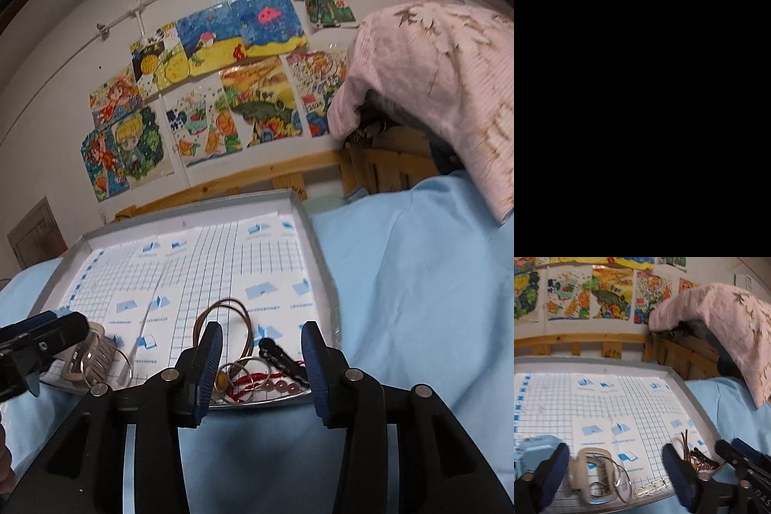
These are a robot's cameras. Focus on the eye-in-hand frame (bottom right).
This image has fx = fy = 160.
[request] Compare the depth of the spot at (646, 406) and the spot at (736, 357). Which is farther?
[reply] The spot at (736, 357)
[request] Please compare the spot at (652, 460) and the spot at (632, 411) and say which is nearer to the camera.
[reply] The spot at (652, 460)
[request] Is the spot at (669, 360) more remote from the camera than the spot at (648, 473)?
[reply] Yes
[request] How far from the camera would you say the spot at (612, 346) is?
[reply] 943 millimeters
